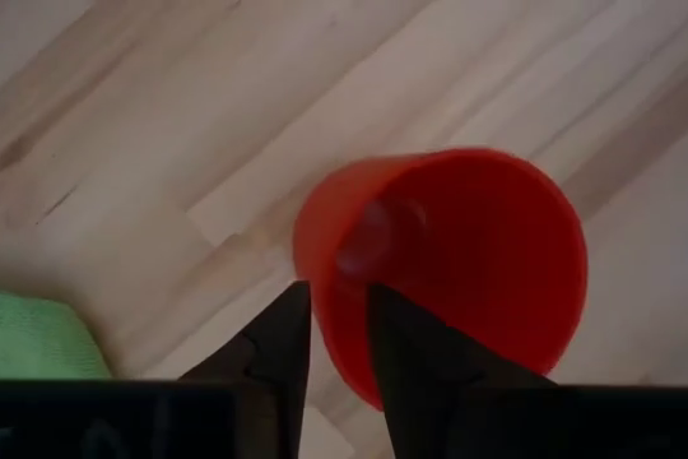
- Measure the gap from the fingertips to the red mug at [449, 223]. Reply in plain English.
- Measured at the fingertips, my distance to the red mug at [449, 223] is 3.0in.
